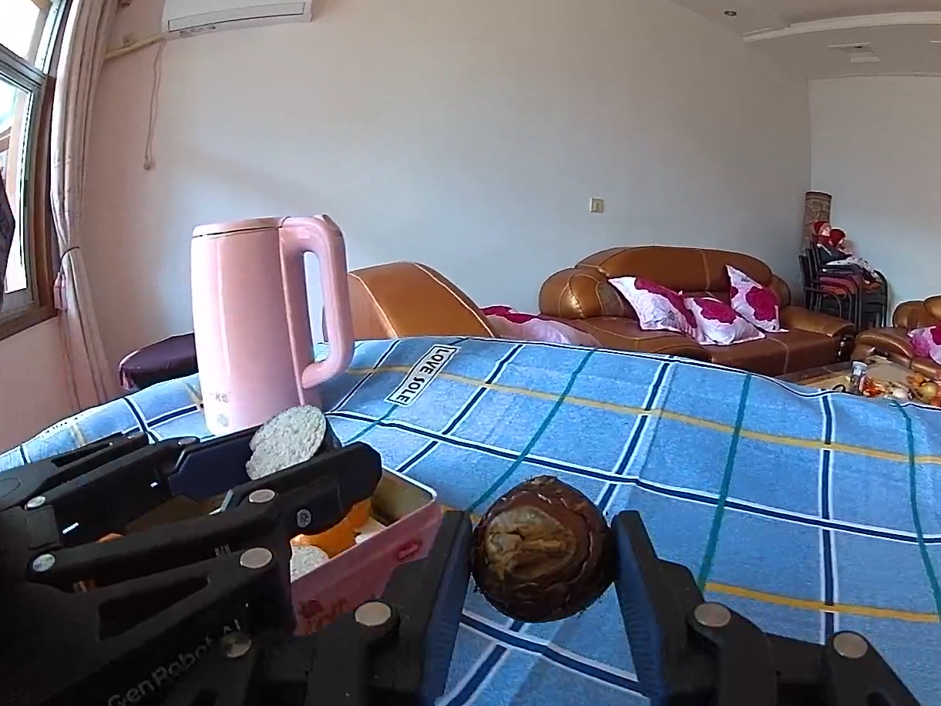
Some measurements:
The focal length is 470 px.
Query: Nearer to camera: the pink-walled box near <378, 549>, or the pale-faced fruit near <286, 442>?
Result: pale-faced fruit
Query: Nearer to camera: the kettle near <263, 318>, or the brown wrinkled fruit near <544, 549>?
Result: brown wrinkled fruit
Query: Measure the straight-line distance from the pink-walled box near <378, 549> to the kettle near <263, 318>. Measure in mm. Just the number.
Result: 301
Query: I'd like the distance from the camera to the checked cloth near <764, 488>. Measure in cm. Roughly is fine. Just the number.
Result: 31
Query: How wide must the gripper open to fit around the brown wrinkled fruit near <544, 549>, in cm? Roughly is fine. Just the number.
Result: 4
